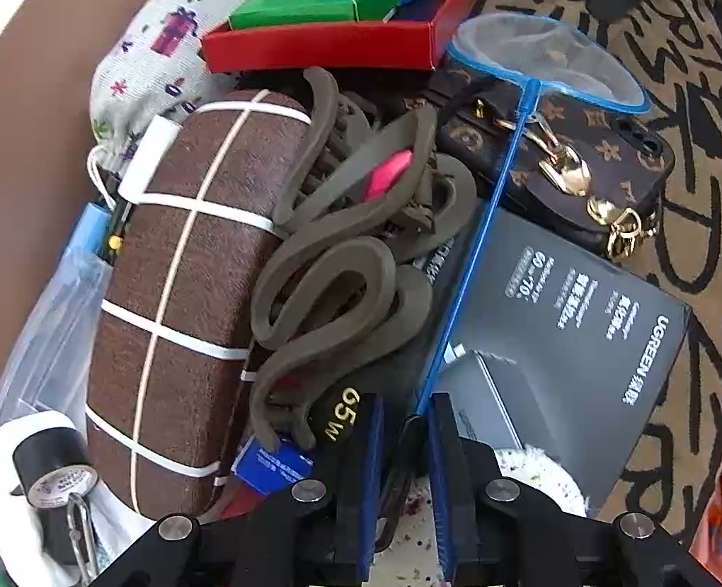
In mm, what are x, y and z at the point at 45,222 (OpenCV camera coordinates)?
(-165, -36, 181)

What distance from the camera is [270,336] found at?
112 millimetres

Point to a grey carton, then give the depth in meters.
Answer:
(574, 322), 0.115 meters

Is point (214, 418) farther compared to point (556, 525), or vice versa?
point (214, 418)

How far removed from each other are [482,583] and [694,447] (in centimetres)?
13.5

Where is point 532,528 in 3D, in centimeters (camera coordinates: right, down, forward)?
(2.9, 4.1, 6.3)

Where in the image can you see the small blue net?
[549, 64]

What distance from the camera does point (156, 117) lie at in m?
0.168

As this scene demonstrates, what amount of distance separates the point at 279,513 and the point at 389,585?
0.168ft

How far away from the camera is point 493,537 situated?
0.067 m

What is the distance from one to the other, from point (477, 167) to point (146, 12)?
17.1 centimetres

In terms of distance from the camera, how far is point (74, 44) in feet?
0.505

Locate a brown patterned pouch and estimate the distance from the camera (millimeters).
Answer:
(581, 152), 132 millimeters

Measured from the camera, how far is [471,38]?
149mm

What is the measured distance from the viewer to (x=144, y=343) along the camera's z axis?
0.118m

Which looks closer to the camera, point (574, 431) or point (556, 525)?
point (556, 525)

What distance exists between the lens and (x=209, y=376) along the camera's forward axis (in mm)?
115

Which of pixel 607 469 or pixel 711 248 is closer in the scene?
pixel 607 469

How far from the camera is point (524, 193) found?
0.416ft

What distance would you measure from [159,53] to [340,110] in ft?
0.317
